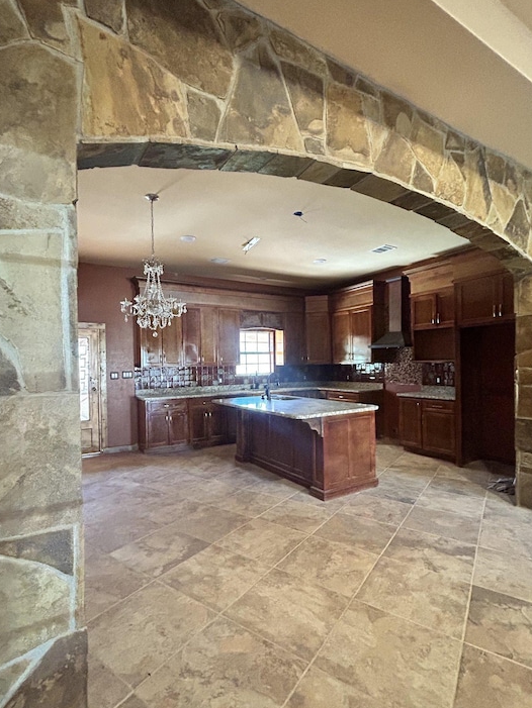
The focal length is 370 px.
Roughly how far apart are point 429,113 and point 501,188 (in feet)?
2.99

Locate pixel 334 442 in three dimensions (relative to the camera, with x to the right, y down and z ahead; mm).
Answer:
(658, 877, 3561)

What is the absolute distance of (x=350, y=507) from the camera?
324cm

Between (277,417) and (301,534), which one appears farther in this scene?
(277,417)

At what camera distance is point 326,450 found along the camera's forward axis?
349 cm

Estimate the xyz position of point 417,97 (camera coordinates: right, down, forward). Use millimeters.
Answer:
(783, -1335, 2007)

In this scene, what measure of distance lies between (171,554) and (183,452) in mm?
3105

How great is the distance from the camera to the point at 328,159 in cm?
168

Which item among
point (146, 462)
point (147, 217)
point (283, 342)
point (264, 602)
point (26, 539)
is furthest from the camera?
point (283, 342)

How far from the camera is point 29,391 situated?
3.52 ft

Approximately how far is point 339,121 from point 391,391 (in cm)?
496

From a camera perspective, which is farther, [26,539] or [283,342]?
[283,342]

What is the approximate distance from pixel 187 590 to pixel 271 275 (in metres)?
5.22

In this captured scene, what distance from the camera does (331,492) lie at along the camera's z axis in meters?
3.45

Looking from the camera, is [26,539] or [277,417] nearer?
[26,539]

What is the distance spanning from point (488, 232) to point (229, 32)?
80.7 inches

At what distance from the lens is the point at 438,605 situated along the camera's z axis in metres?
1.89

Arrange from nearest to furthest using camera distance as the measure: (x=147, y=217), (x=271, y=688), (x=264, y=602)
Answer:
(x=271, y=688) → (x=264, y=602) → (x=147, y=217)

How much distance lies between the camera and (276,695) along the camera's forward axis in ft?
4.42

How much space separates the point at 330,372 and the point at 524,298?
459cm

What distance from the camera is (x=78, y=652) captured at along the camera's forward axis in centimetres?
109

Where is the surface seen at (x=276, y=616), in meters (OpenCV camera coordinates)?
(0.05, 1.33, 1.79)

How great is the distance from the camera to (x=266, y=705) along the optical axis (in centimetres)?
131
